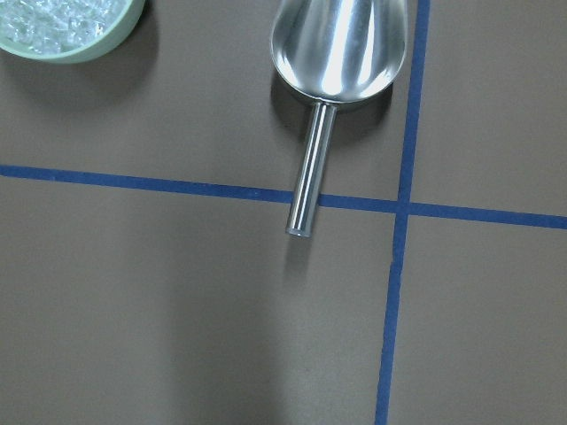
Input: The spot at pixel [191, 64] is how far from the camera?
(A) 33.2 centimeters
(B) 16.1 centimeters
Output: A
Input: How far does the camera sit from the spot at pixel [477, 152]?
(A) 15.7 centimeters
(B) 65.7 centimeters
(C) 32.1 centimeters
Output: C
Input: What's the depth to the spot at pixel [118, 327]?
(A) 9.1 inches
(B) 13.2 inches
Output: B
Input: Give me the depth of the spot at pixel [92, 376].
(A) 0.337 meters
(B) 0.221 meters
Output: A
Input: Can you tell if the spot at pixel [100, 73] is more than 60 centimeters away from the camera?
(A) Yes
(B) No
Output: B
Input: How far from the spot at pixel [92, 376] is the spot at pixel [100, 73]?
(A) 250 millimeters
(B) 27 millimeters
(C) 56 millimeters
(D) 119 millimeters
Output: A
